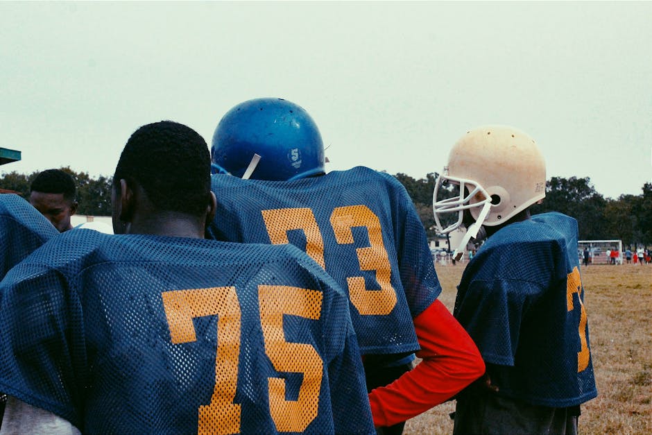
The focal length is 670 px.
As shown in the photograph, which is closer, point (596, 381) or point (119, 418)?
point (119, 418)

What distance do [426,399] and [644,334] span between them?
1077 cm

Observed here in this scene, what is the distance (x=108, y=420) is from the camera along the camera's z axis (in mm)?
1524

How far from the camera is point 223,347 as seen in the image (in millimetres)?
1643

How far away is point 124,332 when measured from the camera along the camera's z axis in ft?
5.10

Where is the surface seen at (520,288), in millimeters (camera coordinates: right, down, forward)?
(864, 317, 2977)

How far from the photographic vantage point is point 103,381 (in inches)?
60.6

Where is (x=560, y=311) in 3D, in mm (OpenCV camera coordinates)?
(1073, 429, 3074)

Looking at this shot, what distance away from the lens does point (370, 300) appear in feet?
7.62

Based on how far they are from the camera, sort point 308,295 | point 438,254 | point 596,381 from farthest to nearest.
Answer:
1. point 438,254
2. point 596,381
3. point 308,295

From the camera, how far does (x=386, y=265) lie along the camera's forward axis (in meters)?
2.40

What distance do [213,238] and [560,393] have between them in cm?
180

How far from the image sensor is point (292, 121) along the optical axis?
103 inches

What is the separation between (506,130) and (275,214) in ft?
6.04

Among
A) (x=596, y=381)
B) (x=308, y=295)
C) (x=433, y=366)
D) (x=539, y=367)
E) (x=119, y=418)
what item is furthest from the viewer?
(x=596, y=381)

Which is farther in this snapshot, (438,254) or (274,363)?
(438,254)

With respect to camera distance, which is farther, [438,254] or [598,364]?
[438,254]

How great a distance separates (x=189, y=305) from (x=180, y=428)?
0.94 ft

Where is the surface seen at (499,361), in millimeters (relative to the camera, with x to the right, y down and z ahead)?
(748, 624, 2898)

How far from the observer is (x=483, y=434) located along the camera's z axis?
124 inches

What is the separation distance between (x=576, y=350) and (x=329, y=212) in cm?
152

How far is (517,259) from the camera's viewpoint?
3.01 metres

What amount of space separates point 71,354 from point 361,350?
3.44ft
